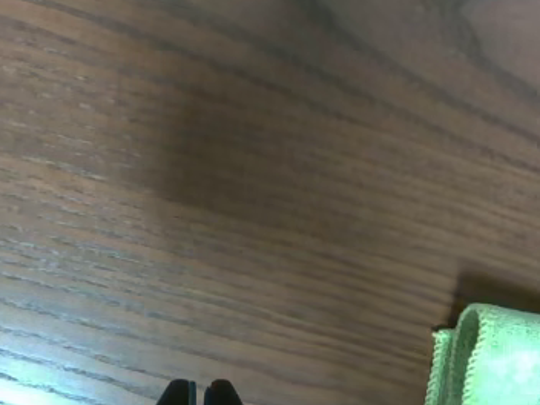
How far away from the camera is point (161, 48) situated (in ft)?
0.64

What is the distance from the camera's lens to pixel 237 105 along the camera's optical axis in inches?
7.93

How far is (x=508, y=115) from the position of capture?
23.3 centimetres

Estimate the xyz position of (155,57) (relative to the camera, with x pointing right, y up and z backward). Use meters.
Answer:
(-0.045, 0.057, -0.193)

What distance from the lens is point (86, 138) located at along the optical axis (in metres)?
0.18

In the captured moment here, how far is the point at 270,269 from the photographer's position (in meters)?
0.20

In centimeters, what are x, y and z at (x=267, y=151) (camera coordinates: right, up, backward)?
(-0.2, 2.0, -20.4)

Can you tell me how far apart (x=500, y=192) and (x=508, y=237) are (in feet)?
0.06

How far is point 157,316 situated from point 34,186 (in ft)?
0.23

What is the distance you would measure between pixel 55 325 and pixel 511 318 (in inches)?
6.94

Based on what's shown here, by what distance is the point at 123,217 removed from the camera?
0.19 meters

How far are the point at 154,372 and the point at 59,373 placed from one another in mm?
37

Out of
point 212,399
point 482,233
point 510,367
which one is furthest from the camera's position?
point 482,233

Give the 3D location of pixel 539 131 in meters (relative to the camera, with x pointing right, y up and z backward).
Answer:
(0.115, 0.031, -0.237)

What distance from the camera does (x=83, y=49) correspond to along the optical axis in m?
0.19

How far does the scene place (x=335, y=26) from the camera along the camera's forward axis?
0.21 meters

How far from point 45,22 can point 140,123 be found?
5.2cm

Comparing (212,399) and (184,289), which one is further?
(184,289)

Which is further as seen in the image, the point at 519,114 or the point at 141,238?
the point at 519,114

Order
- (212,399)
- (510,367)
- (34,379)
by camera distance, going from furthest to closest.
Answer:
(510,367) → (34,379) → (212,399)

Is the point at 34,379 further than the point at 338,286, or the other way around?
the point at 338,286

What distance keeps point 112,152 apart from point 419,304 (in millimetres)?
142

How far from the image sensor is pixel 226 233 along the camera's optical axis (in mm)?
199
